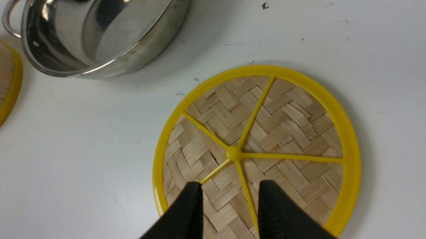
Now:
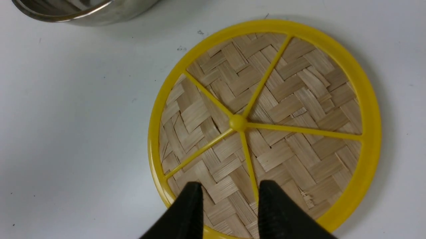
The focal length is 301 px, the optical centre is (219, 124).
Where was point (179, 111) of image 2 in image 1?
[180, 148]
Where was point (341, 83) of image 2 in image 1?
[320, 114]
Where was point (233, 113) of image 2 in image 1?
[229, 145]
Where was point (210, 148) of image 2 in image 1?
[210, 179]
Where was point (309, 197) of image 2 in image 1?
hidden
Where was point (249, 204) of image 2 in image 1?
[248, 229]
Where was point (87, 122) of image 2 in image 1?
[95, 165]
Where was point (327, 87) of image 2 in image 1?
[308, 118]
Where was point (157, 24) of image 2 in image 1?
[157, 74]
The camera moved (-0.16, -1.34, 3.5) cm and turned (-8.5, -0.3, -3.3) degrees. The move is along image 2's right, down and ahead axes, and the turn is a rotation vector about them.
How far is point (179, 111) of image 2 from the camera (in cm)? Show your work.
Same point in image 1: (180, 148)
Lens distortion: small
With the camera's turn undone = (180, 148) rotated by (8.5, 0.3, 3.3) degrees = (182, 101)
Disparity in y = 101 - 111 = -10 px
Pixels from centre = 101 - 124 = -23 px
Depth = (focal length × move down - pixels from centre × move ahead) / disparity = (301 × (-1.34) - (-23) × 3.5) / (-10) = (-403.34 - (-80.5)) / (-10) = -322.84 / (-10) = 32.3 cm
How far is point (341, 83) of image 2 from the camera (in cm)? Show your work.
Same point in image 1: (320, 114)
Lens distortion: small
With the camera's turn undone = (320, 114) rotated by (8.5, 0.3, 3.3) degrees = (325, 75)
Disparity in x = 325 - 341 = -16 px
Pixels from centre = 325 - 219 = 106 px
Depth = (focal length × move right - pixels from centre × move ahead) / disparity = (301 × (-0.16) - 106 × 3.5) / (-16) = (-48.16 - 371) / (-16) = -419.16 / (-16) = 26.2 cm
